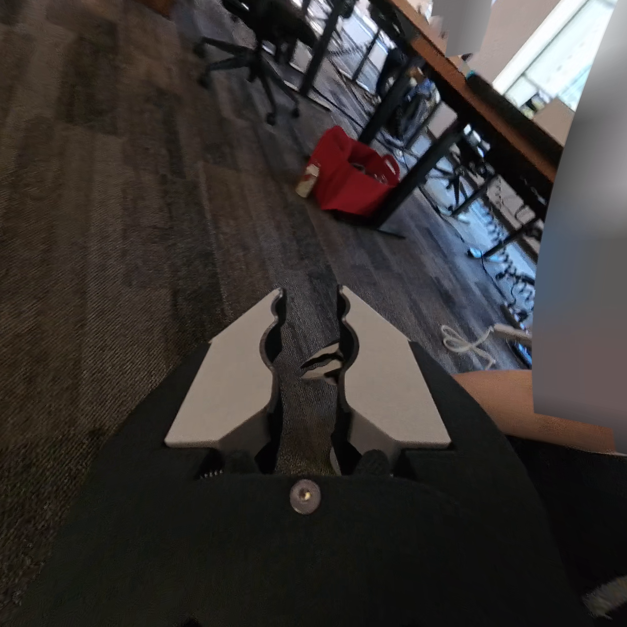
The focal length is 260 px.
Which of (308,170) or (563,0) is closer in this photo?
(308,170)

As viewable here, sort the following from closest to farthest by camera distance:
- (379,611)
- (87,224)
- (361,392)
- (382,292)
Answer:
(379,611) → (361,392) → (87,224) → (382,292)

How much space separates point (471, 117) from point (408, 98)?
290.6 cm

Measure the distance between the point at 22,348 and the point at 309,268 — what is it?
2.748ft

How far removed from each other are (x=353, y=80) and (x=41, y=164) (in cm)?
433.6

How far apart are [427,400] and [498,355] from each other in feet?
5.905

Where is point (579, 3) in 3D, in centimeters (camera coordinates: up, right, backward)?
(368.1, 315.4, -311.9)

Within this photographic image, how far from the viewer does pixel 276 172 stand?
135.4 cm

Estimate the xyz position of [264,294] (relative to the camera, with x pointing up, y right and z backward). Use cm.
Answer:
(6.5, -16.9, -89.9)

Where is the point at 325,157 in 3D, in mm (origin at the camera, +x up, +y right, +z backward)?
(767, 59, -1295)

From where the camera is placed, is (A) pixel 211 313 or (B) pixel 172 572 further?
(A) pixel 211 313

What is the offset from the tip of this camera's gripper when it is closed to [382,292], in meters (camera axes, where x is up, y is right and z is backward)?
(0.085, 0.330, -1.109)

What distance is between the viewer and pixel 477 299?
1.802 metres

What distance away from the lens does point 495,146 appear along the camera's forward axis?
2.631ft

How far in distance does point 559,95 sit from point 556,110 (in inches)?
168.93

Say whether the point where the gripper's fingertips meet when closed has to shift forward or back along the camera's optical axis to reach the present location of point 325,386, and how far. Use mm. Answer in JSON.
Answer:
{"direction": "forward", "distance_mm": 672}

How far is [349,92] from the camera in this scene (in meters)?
3.226

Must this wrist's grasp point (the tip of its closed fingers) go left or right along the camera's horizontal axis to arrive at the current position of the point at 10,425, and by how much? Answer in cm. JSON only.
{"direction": "left", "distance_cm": 53.3}

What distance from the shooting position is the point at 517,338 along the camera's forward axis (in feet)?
3.646

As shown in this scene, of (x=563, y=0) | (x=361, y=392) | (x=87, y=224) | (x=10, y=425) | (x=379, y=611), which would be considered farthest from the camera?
(x=563, y=0)

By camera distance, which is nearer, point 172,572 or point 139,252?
point 172,572

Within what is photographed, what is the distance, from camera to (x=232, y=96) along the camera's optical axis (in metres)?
1.568

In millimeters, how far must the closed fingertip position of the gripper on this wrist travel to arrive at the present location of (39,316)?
719

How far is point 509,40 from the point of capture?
3.466m

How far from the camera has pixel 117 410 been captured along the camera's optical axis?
546mm

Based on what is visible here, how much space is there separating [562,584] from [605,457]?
0.331 metres

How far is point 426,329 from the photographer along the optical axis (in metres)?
1.286
